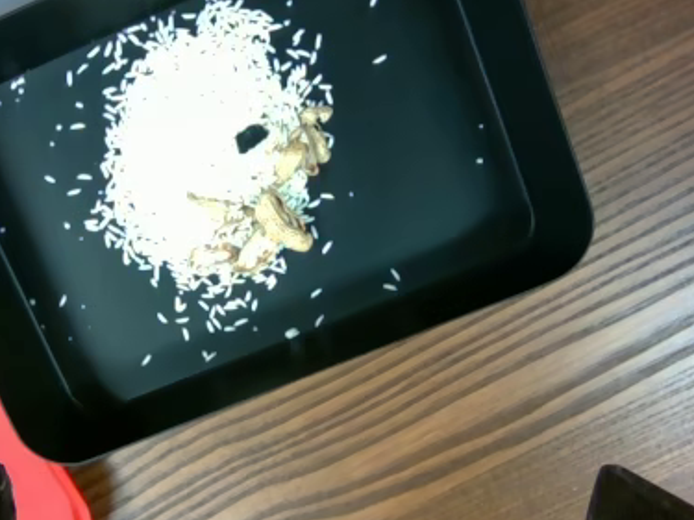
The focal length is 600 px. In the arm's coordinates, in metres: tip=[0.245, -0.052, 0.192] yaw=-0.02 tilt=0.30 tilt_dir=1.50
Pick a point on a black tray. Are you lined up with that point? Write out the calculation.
Black tray: pixel (456, 219)
Going straight down, the gripper lands at: (294, 290)
Offset right in the image ≈ 0.077 m
Offset up in the image ≈ 0.035 m
Image right, in the arm's axes = (cos(yaw), sin(yaw)) = (cos(-0.02), sin(-0.02)) = (1.000, -0.020)
Image up, in the arm's axes = (-sin(yaw), cos(yaw)) = (0.020, 1.000)
Move = offset right * image right + offset up * image up = 0.077 * (1.000, -0.020) + 0.035 * (0.020, 1.000) = (0.078, 0.033) m
New position = tip + move = (0.245, -0.052) + (0.078, 0.033) = (0.323, -0.019) m
Length of the move = sqrt(0.078^2 + 0.033^2) = 0.085 m
Lined up (within 0.02 m)? 0.085 >= 0.02, so no
